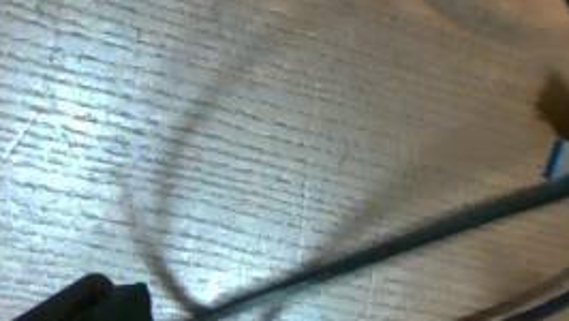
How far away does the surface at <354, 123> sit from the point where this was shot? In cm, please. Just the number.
19.5
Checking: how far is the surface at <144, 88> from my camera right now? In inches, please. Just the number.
7.4
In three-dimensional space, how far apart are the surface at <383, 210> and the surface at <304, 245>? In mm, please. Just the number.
25
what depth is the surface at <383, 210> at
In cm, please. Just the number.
20.9
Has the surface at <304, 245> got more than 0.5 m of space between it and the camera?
No.
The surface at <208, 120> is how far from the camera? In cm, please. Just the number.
19.2
